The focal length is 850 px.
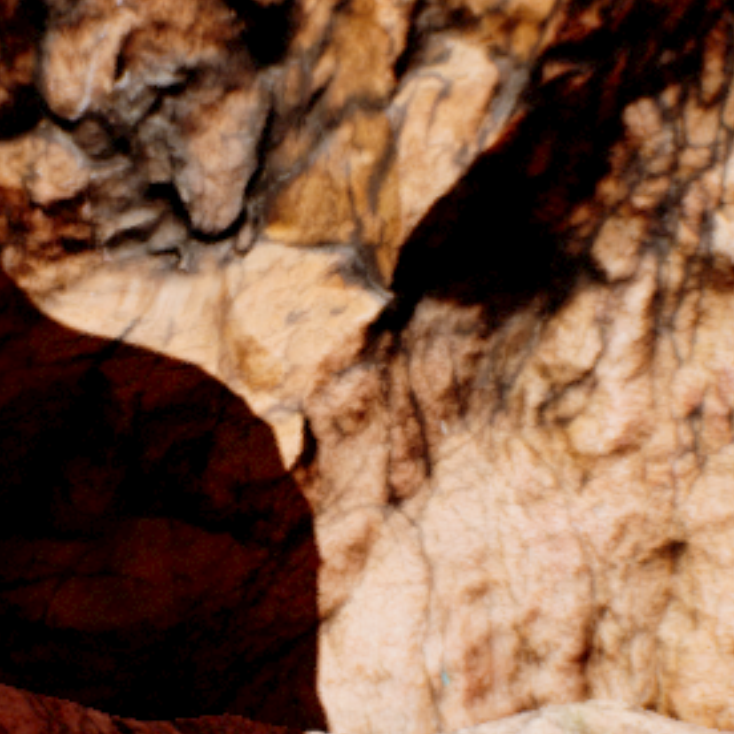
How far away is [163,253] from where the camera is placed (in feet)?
51.3

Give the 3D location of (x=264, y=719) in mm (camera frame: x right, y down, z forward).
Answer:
(-1284, 4428, 10049)

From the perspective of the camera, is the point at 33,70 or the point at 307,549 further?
the point at 33,70

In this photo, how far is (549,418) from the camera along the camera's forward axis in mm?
14364

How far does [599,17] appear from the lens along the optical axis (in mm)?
13136

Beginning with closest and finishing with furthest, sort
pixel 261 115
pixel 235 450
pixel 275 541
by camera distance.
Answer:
pixel 275 541, pixel 235 450, pixel 261 115

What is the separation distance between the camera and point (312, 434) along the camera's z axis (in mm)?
12219

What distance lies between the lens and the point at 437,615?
1153 cm

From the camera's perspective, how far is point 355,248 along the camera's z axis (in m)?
13.7

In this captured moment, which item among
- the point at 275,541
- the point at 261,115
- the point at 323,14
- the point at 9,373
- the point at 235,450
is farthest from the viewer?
the point at 261,115

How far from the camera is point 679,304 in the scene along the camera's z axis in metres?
14.2

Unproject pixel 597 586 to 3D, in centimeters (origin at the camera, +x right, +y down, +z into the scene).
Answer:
(329, 328, 1271)

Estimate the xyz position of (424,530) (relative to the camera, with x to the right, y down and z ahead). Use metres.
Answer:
(0.79, 2.47, 12.62)

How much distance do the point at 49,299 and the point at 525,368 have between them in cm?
814

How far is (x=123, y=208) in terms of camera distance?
51.9 ft

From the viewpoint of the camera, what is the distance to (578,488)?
13.6 metres

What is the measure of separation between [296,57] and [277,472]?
689cm

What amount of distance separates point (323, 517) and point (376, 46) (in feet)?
23.2

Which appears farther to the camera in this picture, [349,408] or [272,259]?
[272,259]

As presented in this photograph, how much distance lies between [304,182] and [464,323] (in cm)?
354

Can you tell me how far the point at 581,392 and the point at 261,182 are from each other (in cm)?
641

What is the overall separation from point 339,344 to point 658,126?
5.56 metres
